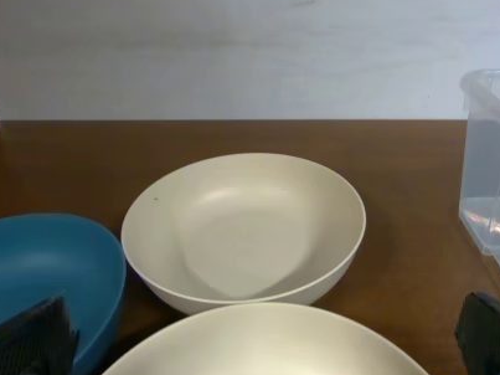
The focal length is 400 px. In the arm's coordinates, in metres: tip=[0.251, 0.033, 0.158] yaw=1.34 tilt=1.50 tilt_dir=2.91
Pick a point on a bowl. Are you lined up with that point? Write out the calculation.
Bowl: pixel (246, 224)
Where the gripper would land if lowered straight down: below the image
Error right in the image ≈ -0.030 m
Error up in the image ≈ 0.256 m
Image right, in the arm's axes = (cos(yaw), sin(yaw)) = (cos(1.34), sin(1.34)) = (0.229, 0.973)
Image up, in the arm's axes = (-sin(yaw), cos(yaw)) = (-0.973, 0.229)
Move = error right · image right + error up · image up = -0.030 · (0.229, 0.973) + 0.256 · (-0.973, 0.229) = (-0.256, 0.029) m
Target = tip + move = (0.251, 0.033) + (-0.256, 0.029) = (-0.005, 0.062) m
Distance to move = √((-0.256)² + 0.029²) = 0.258 m
Lined up (within 0.02 m)? 0.258 ≥ 0.02, so no
